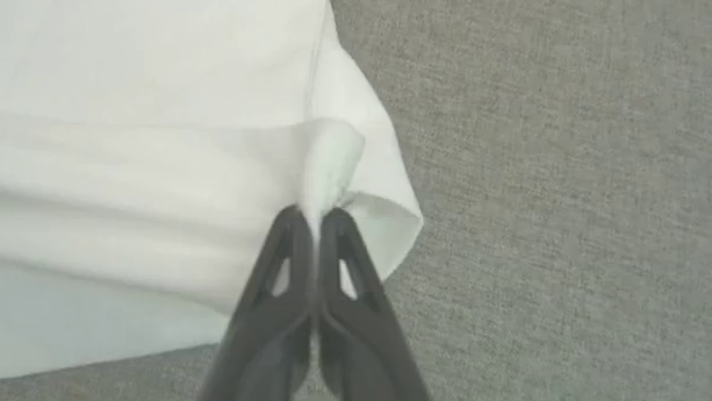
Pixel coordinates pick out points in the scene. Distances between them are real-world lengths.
Q1. Find the distance between point x=445, y=250 and point x=168, y=169.
A1. roughly 7.9 cm

Q2. Tell me whether point x=576, y=341 is closer to the camera than point x=553, y=61.
A2. Yes

Q3. Is point x=445, y=250 more remote from the camera than point x=599, y=15?
A3. No

Q4. distance from camera to point x=168, y=169?
A4. The camera is 13.9 cm from point x=168, y=169.

Q5. Where along the depth axis is point x=55, y=76, counting from the camera?
A5. I'd say 15.1 cm.

Q6. Estimate depth: point x=172, y=30.
A6. Roughly 15.8 cm from the viewpoint.

Q7. Work out how far point x=599, y=15 is from point x=553, y=61.
A7. Approximately 2.6 cm.

